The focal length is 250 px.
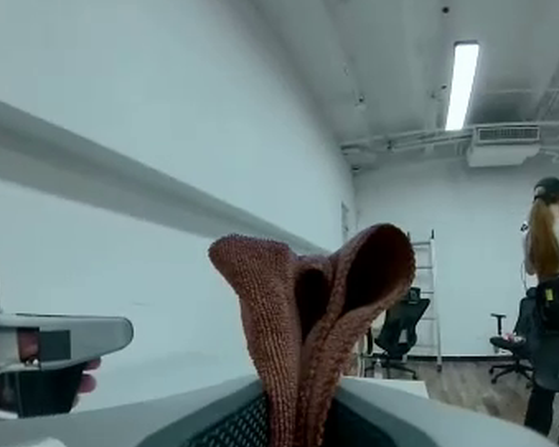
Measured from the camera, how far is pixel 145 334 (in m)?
0.87

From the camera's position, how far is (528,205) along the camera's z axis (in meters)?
2.52

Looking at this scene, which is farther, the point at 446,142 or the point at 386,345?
the point at 446,142

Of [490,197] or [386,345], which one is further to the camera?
[490,197]

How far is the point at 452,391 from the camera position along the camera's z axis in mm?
1713

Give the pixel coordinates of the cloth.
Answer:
[310, 319]

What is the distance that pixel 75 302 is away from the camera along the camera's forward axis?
665mm

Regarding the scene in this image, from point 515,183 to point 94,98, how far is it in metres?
4.37

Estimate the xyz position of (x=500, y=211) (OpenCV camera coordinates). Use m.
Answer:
(3.007, -0.242, 2.700)

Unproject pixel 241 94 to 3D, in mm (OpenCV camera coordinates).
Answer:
(-232, -772, 1434)

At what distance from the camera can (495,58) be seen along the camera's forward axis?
1798mm

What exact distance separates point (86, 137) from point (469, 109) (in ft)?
12.25

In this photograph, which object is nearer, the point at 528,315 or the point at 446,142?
the point at 528,315

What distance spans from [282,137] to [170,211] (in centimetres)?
108.8

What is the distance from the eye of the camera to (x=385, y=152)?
3.45m

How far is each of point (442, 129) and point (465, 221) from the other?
131.2cm

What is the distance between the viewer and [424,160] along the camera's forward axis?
341.3 centimetres

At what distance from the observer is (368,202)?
12.015 ft
